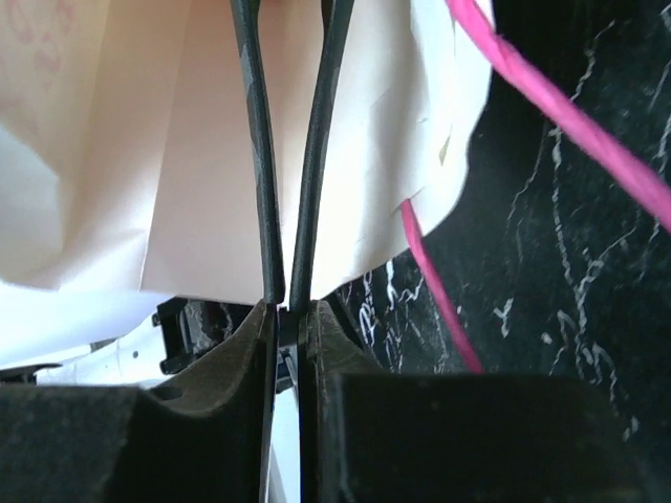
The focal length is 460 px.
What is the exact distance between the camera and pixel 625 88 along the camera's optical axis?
9.6 centimetres

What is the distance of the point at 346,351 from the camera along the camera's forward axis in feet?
0.31

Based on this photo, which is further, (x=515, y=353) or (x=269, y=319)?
(x=515, y=353)

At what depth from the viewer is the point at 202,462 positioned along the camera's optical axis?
2.05 inches

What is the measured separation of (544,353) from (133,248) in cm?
15.7

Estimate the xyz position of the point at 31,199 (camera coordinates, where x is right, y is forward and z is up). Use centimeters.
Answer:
(-12.0, 17.3, 2.0)

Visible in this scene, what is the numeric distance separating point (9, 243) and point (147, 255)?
5.0cm

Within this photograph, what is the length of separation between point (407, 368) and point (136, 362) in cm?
27.1

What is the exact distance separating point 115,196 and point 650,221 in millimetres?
185

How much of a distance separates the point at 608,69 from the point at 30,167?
7.41 inches

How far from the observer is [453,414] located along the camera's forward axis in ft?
0.11

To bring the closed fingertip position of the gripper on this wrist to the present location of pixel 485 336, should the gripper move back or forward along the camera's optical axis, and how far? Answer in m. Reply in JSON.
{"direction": "forward", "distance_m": 0.022}

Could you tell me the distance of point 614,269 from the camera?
0.11 metres

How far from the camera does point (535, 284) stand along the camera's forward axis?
137 millimetres

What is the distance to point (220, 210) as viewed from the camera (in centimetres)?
19.2

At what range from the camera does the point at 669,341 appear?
3.90 inches

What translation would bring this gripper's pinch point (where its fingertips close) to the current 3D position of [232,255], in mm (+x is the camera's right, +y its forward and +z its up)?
(-29, 40, 17)

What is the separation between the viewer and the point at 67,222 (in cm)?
18.2

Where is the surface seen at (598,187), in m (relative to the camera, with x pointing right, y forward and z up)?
(0.061, 0.108, 0.015)

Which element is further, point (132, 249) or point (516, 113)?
point (132, 249)

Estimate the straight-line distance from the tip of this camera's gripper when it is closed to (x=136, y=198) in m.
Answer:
0.09

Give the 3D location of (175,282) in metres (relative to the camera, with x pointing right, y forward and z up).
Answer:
(-0.066, 0.185, -0.013)

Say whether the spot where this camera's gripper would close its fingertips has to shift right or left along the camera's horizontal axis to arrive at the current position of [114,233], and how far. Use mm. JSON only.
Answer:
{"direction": "left", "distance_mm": 78}

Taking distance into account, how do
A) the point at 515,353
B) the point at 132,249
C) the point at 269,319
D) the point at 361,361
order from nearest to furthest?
the point at 361,361
the point at 269,319
the point at 515,353
the point at 132,249

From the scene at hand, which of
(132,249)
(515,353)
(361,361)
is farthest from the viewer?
(132,249)
